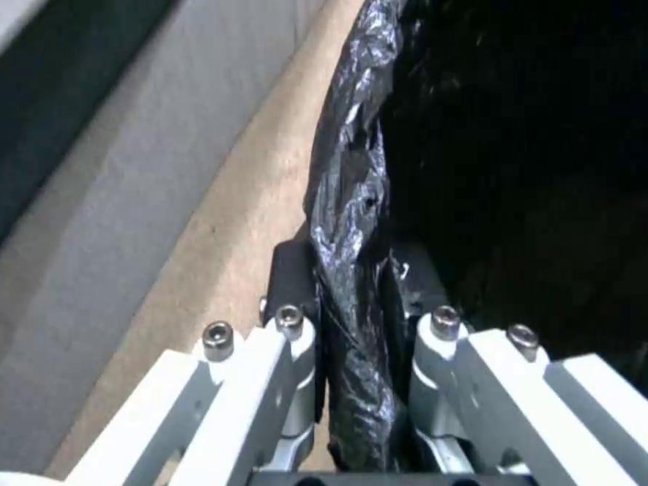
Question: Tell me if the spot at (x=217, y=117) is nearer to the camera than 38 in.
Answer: yes

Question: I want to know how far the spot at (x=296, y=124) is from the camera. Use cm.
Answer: It's 51.6 cm away.

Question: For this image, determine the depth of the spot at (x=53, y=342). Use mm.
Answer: 326 mm from the camera.

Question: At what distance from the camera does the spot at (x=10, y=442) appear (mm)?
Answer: Roughly 319 mm from the viewpoint.

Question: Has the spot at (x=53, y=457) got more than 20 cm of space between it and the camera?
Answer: yes

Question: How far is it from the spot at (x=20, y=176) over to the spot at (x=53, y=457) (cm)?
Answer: 25.1 cm

